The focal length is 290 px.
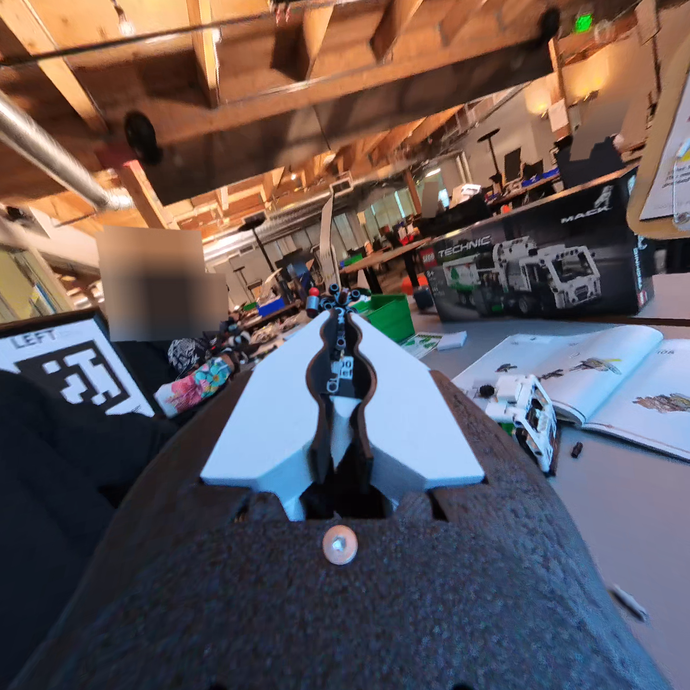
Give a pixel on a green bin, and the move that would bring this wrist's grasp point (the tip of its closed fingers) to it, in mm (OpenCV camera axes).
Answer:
[388, 313], offset (104, -58, 531)

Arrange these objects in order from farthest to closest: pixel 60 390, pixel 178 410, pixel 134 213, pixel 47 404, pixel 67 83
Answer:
pixel 134 213 → pixel 67 83 → pixel 178 410 → pixel 60 390 → pixel 47 404

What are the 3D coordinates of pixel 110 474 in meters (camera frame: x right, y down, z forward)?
(-0.277, 0.153, 0.343)

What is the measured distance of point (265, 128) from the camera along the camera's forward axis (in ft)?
12.953

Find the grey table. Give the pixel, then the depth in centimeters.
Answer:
(616, 523), 20.4 centimeters

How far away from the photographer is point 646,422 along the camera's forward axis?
0.256 metres

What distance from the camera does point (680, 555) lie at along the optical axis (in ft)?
0.578

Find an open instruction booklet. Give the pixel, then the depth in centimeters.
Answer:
[597, 373], 31.0 centimeters

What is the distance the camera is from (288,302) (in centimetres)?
313.2

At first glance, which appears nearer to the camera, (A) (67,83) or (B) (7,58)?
(B) (7,58)

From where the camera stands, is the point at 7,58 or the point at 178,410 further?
the point at 7,58

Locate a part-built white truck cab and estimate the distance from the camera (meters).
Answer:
[526,414], 0.253 meters

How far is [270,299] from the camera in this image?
3495mm

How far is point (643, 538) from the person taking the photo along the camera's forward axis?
0.625ft

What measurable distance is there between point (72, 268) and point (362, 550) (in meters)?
5.617

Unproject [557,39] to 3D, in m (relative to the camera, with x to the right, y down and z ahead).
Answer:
(3.643, -5.237, 4.961)

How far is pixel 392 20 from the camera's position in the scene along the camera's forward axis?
3.601m

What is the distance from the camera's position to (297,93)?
12.478 ft

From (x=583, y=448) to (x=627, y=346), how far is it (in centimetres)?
15.3

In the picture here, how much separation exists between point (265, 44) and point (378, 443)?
476.0 cm

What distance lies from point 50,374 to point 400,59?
565.2 centimetres
